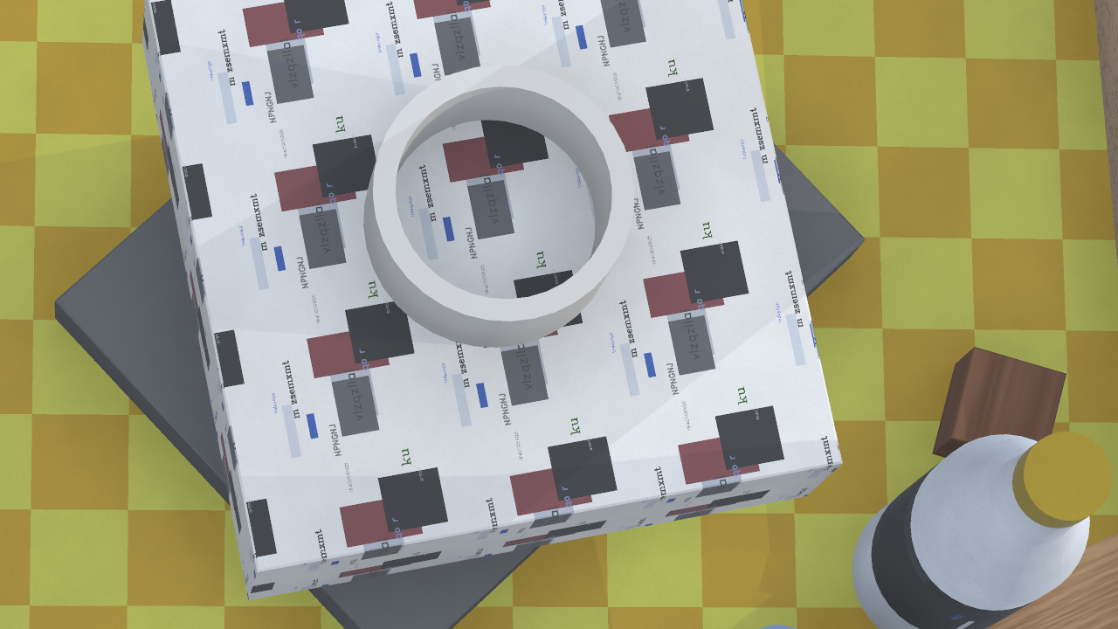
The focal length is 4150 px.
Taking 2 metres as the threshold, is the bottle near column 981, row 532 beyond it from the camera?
no
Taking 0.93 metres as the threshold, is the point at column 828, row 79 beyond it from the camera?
yes
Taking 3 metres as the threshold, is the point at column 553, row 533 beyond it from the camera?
no
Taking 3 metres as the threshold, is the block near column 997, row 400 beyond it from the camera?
no
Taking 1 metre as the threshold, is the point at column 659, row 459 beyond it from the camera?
yes
